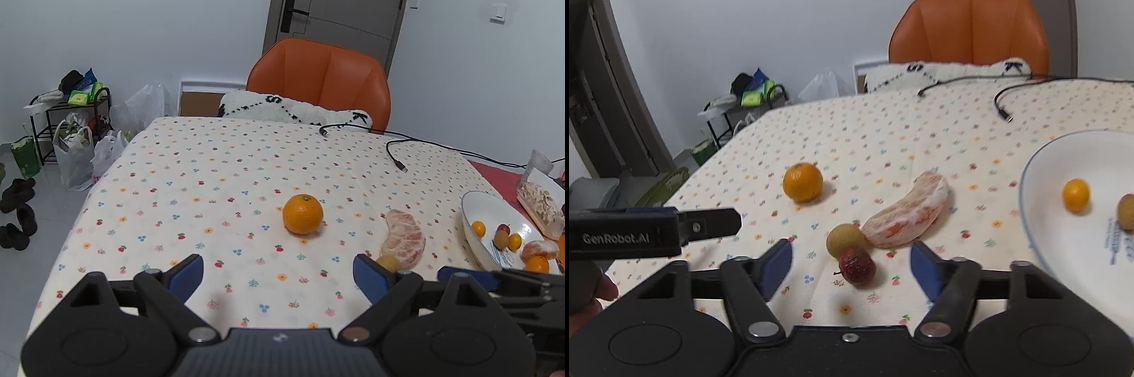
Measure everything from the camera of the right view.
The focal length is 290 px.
How far should the jaws open to grab the small wrinkled red fruit at pixel (x=856, y=266)? Use inches. Digits only.

0.9

What is the true 3D distance from the small wrinkled red fruit at pixel (x=856, y=266) to the white ceramic bowl at pixel (x=1050, y=230)? Use inches. Digits only.

5.3

depth from camera for the round yellow-green fruit at pixel (x=844, y=238)
Use inches. Digits only.

8.0

What depth does the camera see the small wrinkled red fruit at pixel (x=856, y=266) at? Use inches. Digits only.

7.1

